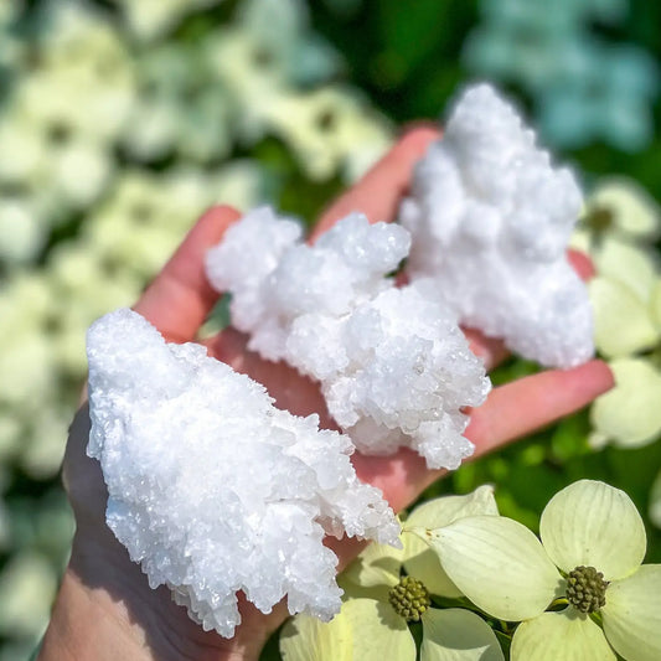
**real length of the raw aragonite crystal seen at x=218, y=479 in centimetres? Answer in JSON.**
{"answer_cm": 9.5}

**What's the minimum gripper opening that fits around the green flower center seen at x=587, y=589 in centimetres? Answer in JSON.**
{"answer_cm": 1.0}

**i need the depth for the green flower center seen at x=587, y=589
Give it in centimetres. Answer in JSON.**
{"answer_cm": 33.6}

